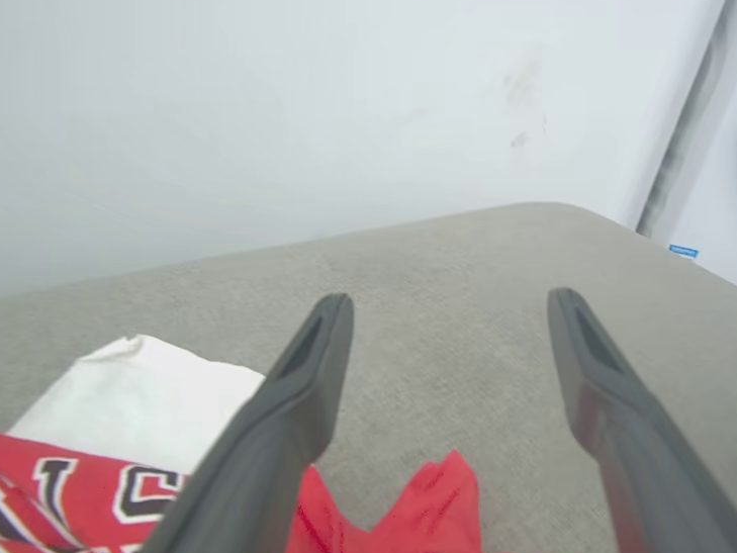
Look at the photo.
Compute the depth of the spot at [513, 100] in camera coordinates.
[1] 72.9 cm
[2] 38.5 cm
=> 1
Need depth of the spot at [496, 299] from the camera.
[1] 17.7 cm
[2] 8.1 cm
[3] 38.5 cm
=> 3
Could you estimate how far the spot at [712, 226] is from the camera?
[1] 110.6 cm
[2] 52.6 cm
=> 1
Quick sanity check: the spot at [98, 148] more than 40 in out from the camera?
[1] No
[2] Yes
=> 1
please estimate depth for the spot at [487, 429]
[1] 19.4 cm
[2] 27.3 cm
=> 2
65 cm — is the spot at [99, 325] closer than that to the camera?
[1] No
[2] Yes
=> 2
